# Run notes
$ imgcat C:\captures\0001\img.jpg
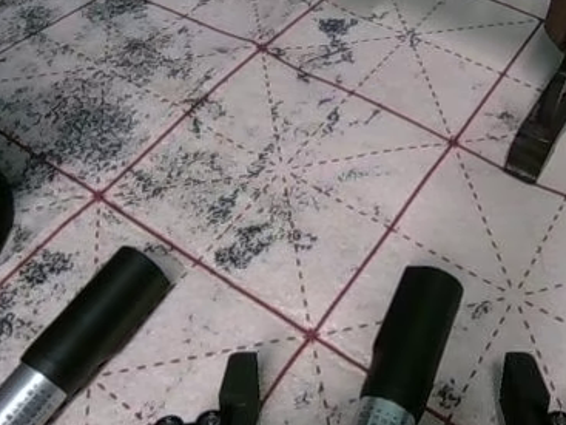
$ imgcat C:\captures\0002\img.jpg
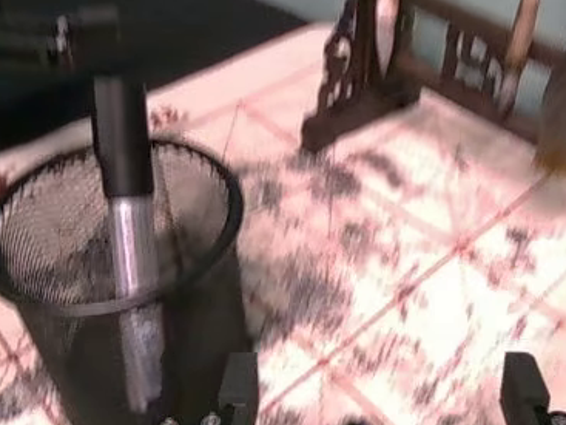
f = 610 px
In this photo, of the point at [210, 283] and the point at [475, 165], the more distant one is the point at [475, 165].
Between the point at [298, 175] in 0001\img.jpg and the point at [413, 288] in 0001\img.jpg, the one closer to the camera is the point at [413, 288] in 0001\img.jpg.
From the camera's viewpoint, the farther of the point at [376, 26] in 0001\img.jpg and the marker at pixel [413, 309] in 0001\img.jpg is the point at [376, 26] in 0001\img.jpg.
